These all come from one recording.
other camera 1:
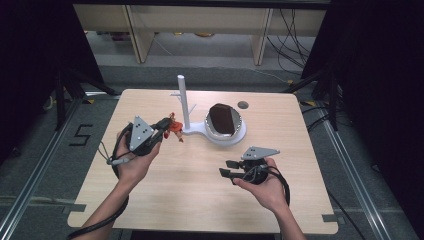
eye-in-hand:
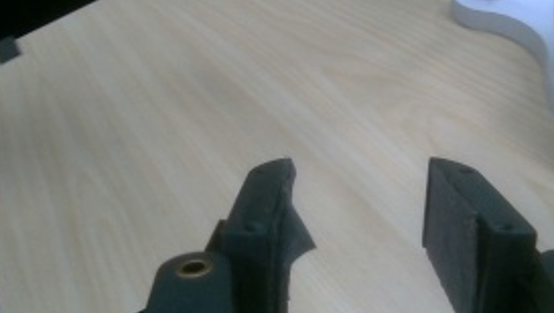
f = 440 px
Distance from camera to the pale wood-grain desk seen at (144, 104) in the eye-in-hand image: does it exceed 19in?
no

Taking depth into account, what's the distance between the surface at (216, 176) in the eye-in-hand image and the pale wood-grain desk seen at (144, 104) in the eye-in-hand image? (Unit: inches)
approx 4.0in

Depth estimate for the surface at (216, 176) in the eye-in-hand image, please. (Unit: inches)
It's roughly 10.8in from the lens.

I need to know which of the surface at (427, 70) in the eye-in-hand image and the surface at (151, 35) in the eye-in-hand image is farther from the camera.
The surface at (151, 35) in the eye-in-hand image lies farther out.

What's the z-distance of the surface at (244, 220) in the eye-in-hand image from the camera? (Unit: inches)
The surface at (244, 220) in the eye-in-hand image sits about 3.1in away.

